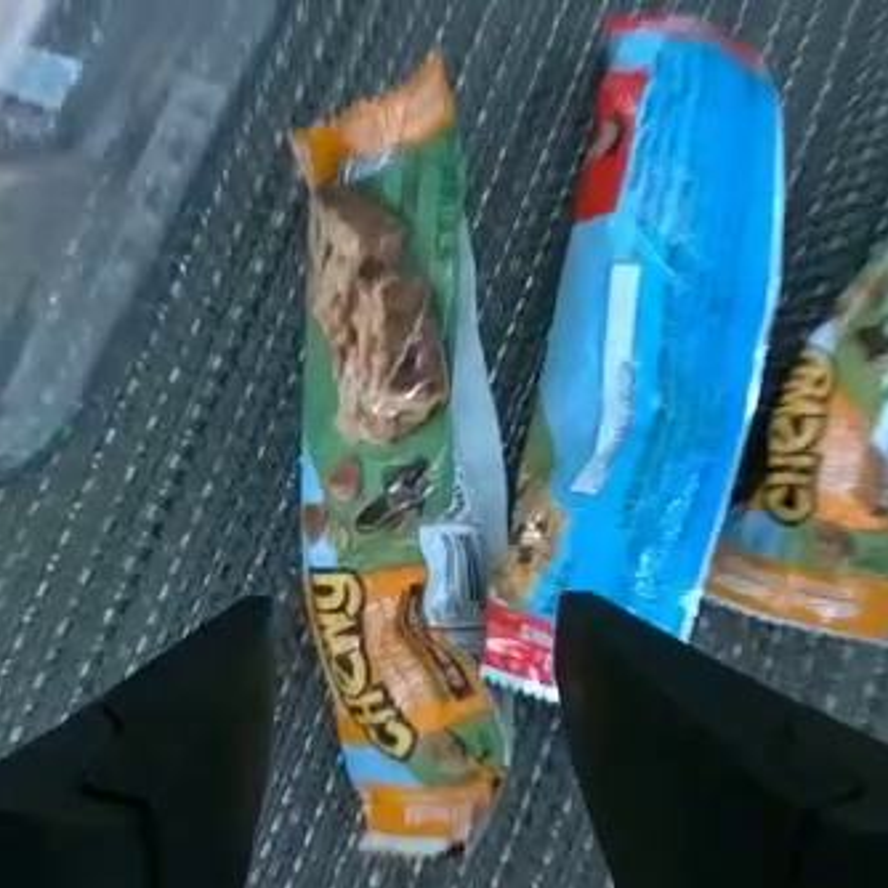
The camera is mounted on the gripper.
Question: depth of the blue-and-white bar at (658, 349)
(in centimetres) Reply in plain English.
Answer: Depth: 15 centimetres.

